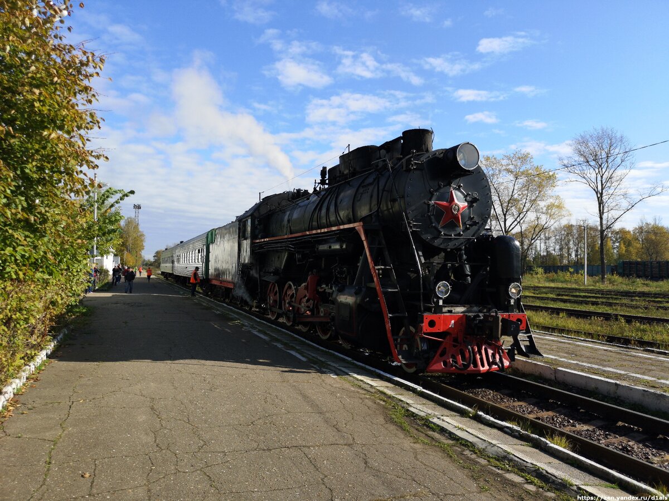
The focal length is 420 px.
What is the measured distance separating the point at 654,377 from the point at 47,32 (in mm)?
9989

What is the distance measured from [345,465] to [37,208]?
15.7 feet

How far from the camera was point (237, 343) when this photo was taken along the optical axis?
893 centimetres

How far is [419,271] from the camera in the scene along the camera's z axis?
6.53 meters

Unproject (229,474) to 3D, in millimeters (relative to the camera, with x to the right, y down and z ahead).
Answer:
(-850, 1819, 3410)

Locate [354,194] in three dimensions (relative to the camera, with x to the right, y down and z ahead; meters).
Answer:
(0.41, -1.14, 8.50)

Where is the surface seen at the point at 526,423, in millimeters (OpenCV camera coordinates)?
(2237, 2029, 4902)

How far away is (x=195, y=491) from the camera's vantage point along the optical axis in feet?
10.3

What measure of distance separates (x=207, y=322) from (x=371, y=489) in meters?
9.48

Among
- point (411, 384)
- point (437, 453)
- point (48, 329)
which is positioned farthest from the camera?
point (48, 329)

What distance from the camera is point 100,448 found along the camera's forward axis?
3762 mm

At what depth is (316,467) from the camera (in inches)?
141

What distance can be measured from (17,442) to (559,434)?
17.7 ft

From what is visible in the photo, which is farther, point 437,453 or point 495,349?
point 495,349

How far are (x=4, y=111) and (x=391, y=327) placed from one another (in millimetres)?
5747

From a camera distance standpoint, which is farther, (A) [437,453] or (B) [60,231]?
(B) [60,231]

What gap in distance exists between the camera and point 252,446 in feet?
12.9

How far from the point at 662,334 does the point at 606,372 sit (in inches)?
204

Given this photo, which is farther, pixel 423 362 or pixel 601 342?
pixel 601 342

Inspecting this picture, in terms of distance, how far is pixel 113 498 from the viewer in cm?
300

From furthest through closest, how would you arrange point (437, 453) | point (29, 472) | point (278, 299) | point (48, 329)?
point (278, 299), point (48, 329), point (437, 453), point (29, 472)

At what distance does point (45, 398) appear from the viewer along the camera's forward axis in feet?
16.6

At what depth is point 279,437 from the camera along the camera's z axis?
4.16 meters
